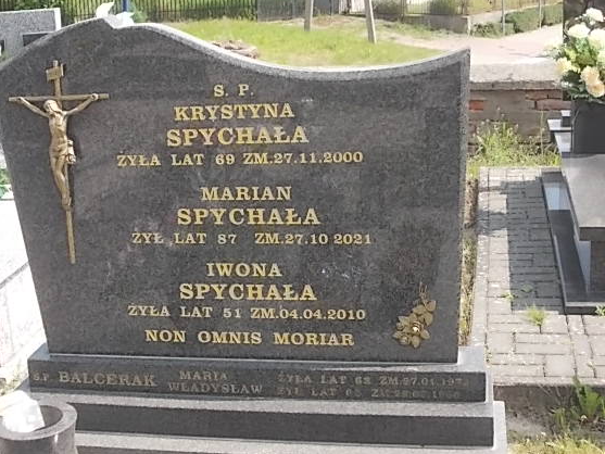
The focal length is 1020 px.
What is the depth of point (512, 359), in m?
3.657
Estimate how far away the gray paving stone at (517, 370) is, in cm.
359.2
